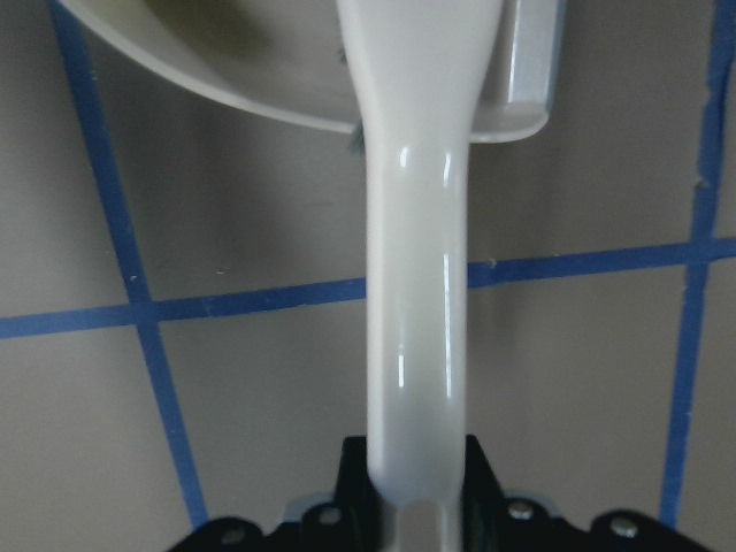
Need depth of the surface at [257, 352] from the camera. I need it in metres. about 0.241m
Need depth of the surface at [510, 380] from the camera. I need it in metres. about 0.246m
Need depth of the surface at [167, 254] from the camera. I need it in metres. about 0.224m
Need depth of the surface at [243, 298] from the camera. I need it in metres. about 0.231m
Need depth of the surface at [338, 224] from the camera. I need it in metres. about 0.220m
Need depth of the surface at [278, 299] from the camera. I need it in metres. about 0.232m
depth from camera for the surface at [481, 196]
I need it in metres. about 0.216m
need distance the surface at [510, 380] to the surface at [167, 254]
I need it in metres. about 0.162m
